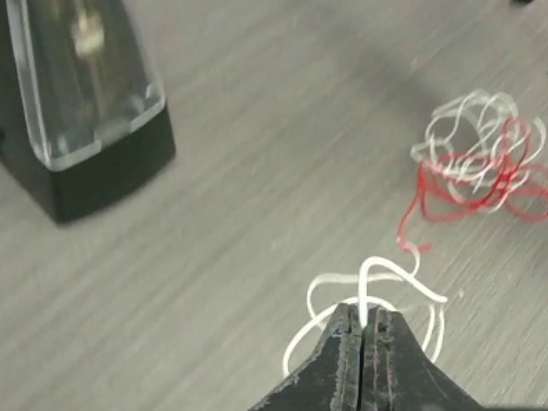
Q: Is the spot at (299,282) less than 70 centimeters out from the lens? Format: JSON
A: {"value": true}
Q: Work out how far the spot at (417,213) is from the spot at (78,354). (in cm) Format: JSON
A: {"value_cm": 25.6}
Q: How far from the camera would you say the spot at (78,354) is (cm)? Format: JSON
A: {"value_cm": 37.3}
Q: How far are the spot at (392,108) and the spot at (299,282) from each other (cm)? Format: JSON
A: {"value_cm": 17.6}
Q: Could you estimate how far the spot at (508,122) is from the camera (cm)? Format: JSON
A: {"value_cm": 51.9}
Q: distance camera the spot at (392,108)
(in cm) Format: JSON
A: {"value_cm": 49.7}
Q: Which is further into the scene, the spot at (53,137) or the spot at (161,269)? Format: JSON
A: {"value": "spot at (161,269)"}
